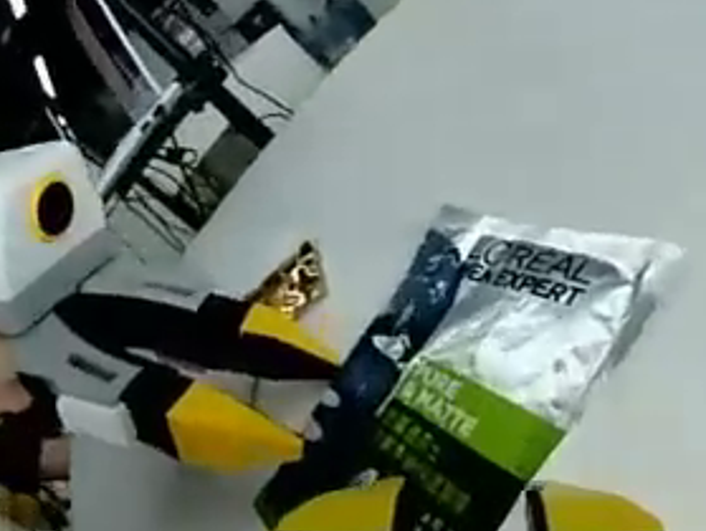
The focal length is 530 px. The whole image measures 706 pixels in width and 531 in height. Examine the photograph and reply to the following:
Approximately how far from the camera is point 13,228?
182mm

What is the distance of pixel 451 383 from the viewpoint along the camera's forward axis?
171mm

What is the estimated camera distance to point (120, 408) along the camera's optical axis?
179 millimetres

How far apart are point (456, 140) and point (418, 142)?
37 millimetres

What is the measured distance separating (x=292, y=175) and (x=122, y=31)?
1.108 ft

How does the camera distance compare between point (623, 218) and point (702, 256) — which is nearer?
point (702, 256)

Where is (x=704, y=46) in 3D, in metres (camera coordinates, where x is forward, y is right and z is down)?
(0.177, 0.145, -0.095)

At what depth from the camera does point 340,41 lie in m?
3.884

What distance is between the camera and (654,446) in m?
0.109

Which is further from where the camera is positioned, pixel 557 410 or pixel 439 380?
pixel 439 380

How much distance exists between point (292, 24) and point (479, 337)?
4.259m

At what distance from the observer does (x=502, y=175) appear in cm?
22.9

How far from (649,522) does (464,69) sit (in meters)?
0.323

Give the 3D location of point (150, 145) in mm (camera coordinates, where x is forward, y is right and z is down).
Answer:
(631, -260, -145)

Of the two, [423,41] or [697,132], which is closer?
[697,132]

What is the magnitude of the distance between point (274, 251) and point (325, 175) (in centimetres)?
7.0

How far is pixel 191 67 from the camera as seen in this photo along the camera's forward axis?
0.719m

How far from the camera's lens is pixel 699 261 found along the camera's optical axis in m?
0.128

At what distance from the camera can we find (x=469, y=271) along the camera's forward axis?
202 millimetres

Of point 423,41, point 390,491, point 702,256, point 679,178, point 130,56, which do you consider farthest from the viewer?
point 130,56

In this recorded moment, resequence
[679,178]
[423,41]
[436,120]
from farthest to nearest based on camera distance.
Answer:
[423,41] → [436,120] → [679,178]

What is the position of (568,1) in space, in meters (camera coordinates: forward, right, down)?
(0.302, 0.135, -0.176)
